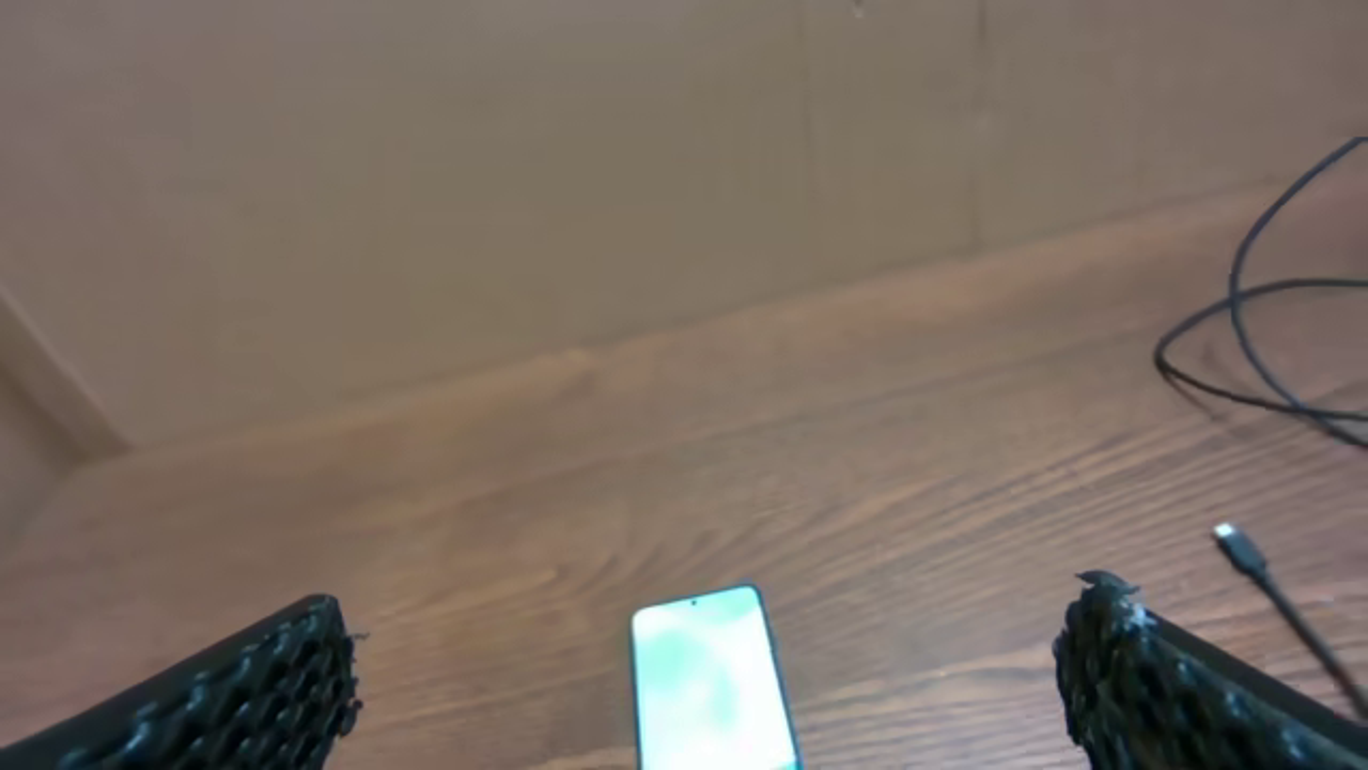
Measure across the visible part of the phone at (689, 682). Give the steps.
Actual span ≈ 7.5 cm
Opposite edges: (636, 686), (779, 677)
Span in the image = √((779 − 636)² + (686 − 677)²) = 143 px
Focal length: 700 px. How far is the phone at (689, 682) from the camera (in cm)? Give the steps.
Depth = focal length × actual span ÷ span in the image = 700 × 7.5 ÷ 143 = 36.7 cm
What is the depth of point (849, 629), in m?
0.371
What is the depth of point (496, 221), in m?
0.577
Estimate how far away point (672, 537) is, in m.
0.445
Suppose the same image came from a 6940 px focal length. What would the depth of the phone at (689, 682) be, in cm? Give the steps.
Depth = focal length × actual span ÷ span in the image = 6940 × 7.5 ÷ 143 = 364.0 cm
